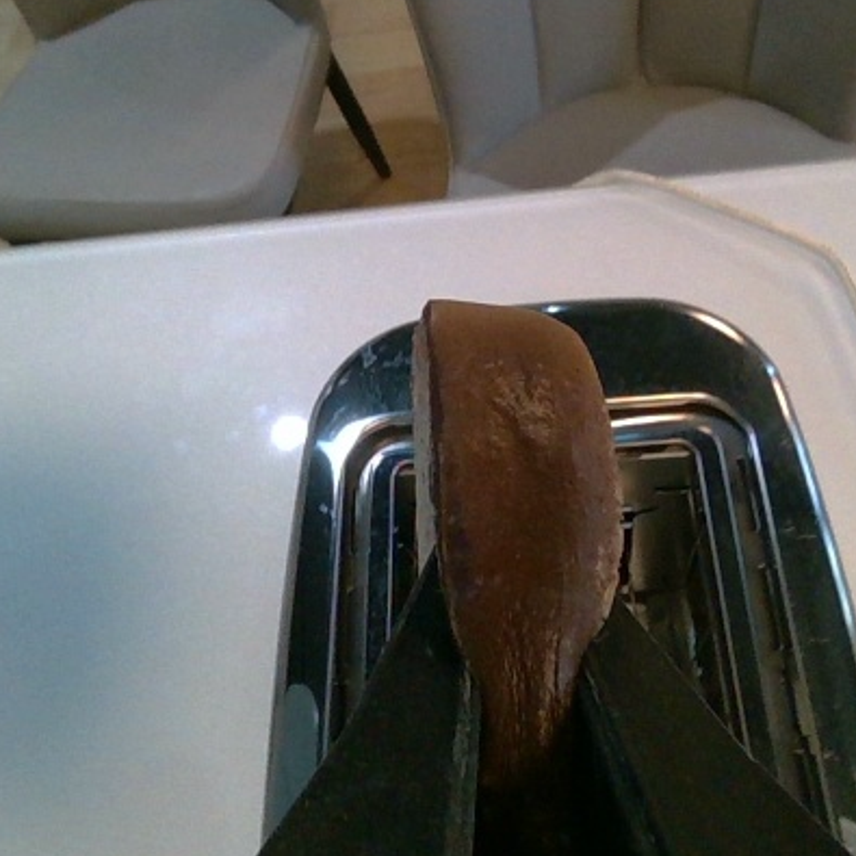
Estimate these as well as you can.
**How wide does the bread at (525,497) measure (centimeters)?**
1.9 cm

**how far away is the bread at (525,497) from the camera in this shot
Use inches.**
3.2 in

